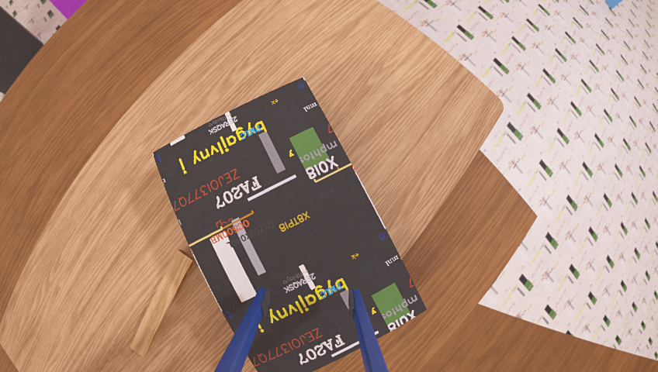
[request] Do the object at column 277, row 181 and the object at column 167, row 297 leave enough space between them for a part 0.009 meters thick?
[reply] Yep.
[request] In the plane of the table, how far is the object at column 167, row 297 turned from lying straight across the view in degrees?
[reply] 60°.
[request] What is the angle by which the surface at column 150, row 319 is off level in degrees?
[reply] 0°.
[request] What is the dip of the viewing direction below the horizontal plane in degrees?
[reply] 80°.
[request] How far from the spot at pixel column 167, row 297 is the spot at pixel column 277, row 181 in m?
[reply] 0.141 meters.
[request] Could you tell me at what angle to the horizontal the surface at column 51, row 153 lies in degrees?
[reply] 0°.
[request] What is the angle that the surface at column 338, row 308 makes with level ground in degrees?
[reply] 0°.
